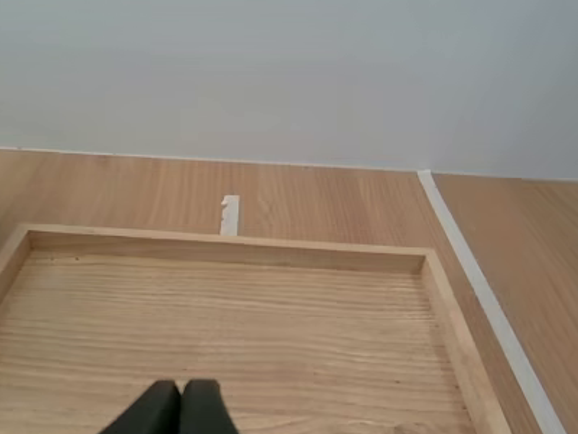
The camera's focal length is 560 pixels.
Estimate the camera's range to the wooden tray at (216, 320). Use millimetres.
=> about 304 millimetres
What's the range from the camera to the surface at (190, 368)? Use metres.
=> about 0.272 metres
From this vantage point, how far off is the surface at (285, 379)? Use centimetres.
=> about 27.3 centimetres
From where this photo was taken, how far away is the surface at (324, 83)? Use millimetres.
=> about 456 millimetres
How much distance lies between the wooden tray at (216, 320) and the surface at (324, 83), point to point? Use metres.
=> about 0.233 metres
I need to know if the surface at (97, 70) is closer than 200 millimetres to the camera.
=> no
